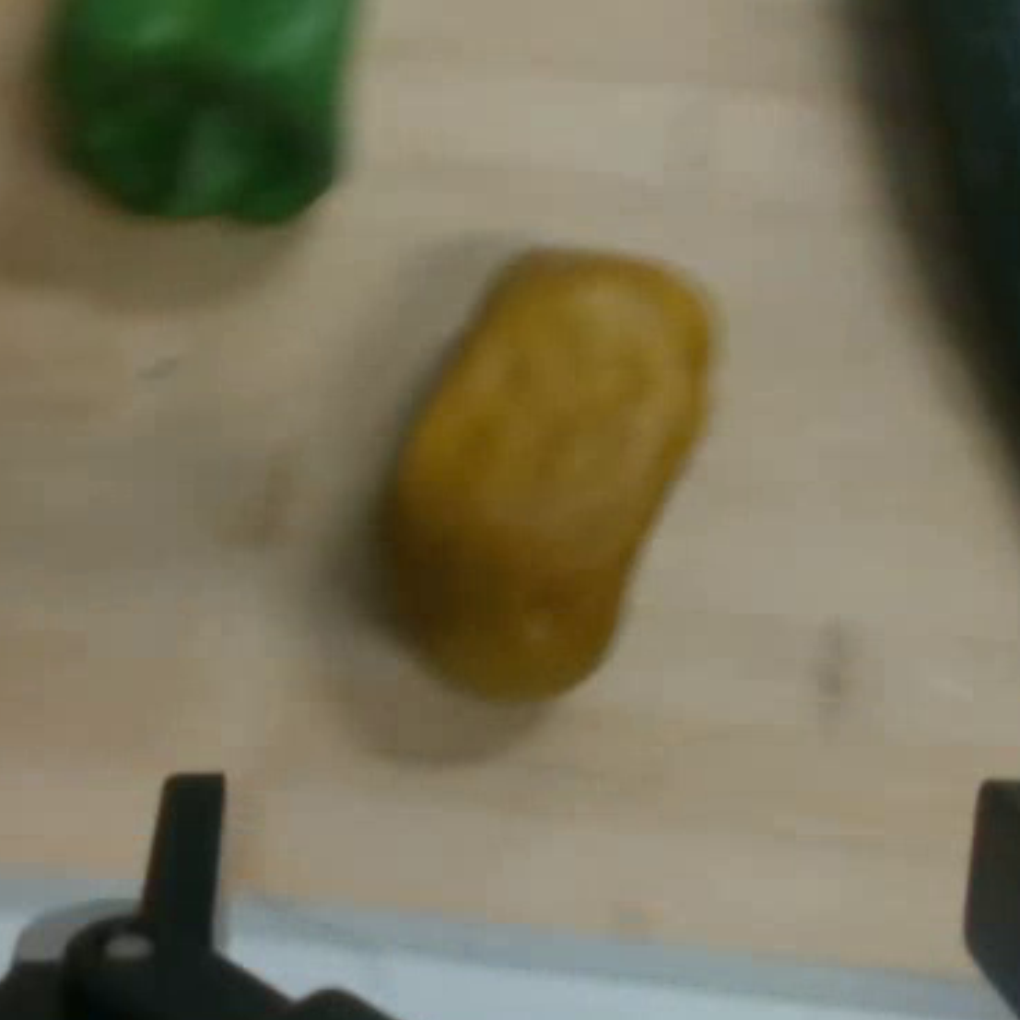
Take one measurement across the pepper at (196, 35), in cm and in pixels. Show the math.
True span ≈ 5.8 cm
Endpoints: (48, 25), (351, 46)
Apparent span = √((351 - 48)² + (46 - 25)²) = 304 px
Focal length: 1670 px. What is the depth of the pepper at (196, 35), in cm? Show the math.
Distance = focal length · true span / apparent span = 1670 · 5.8 / 304 = 31.9 cm
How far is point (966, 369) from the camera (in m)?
0.37
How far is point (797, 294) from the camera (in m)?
0.38
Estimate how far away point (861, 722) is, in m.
0.35
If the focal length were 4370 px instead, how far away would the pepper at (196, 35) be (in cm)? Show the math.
Distance = focal length · true span / apparent span = 4370 · 5.8 / 304 = 83.4 cm
